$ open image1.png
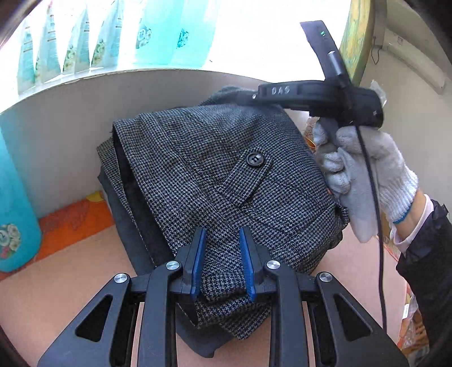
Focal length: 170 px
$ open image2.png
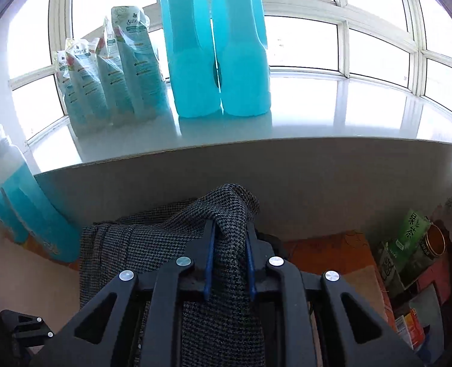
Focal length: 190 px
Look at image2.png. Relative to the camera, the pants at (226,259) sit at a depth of 9.6 cm.
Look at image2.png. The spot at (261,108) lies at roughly 20.9 cm from the camera.
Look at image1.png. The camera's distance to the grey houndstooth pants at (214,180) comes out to 14.8 cm.
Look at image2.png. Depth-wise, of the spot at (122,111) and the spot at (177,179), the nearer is the spot at (177,179).
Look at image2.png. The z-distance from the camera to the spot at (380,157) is 14.7 cm.
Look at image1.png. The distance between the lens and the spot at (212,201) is 13.5 cm.
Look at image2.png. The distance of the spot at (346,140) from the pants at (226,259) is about 14.5 cm.
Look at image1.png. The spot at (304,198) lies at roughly 13.7 cm from the camera.
